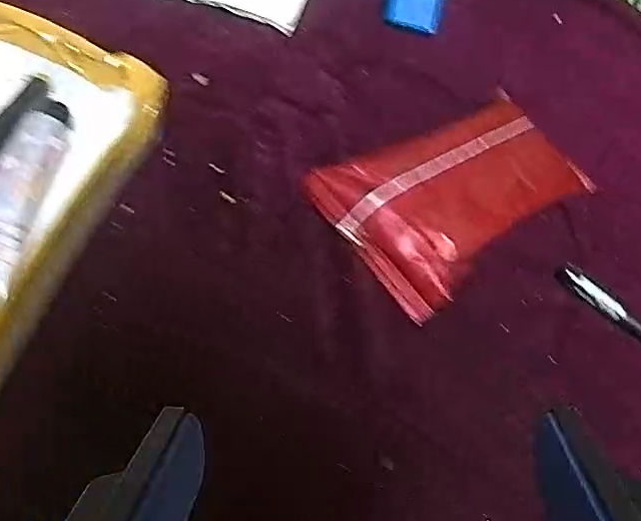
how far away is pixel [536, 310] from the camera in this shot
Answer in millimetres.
around 304 mm
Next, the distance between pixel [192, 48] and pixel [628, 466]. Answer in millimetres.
around 328 mm
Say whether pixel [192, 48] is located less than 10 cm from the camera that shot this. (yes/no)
no
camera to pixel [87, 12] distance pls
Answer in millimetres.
around 335 mm
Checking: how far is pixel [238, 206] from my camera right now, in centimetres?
around 28.9 cm
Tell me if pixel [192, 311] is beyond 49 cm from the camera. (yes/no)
no
